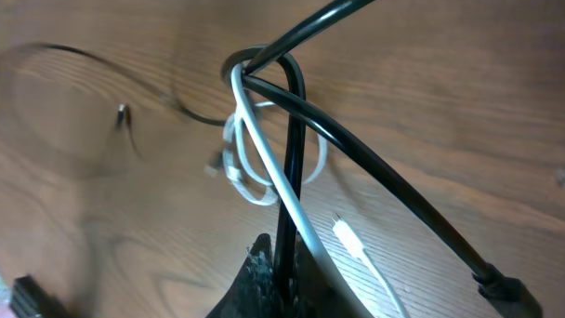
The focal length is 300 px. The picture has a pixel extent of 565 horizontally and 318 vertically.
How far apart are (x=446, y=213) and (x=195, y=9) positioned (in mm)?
387

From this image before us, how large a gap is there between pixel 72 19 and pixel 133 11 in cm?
19.4

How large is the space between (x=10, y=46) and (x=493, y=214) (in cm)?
97.8

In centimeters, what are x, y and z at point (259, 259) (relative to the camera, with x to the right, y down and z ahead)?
(-0.6, 2.5, 7.6)

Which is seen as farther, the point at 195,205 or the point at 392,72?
the point at 195,205

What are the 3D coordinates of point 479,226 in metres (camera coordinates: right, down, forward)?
(0.156, 0.053, 0.242)

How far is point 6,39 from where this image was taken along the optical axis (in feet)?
2.300

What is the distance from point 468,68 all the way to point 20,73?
856 millimetres

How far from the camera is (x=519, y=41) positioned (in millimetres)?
236

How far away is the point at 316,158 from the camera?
0.310m

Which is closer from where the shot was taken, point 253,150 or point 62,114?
point 253,150

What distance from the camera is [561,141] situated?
22.1 cm

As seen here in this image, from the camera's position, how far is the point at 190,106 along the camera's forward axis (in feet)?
1.304

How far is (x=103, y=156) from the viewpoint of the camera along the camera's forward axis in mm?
486

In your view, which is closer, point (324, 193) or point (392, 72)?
point (392, 72)

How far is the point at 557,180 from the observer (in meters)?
0.221

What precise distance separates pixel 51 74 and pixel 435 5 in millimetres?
682

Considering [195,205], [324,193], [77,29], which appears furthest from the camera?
[77,29]

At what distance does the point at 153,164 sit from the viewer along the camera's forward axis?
0.427m

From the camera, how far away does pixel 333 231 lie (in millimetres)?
298

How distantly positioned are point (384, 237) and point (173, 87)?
0.330 meters

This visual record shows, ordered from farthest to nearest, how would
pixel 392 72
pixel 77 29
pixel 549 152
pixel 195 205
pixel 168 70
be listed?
pixel 77 29 → pixel 168 70 → pixel 195 205 → pixel 392 72 → pixel 549 152

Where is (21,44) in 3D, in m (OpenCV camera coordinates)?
(-0.594, -0.261, 0.663)
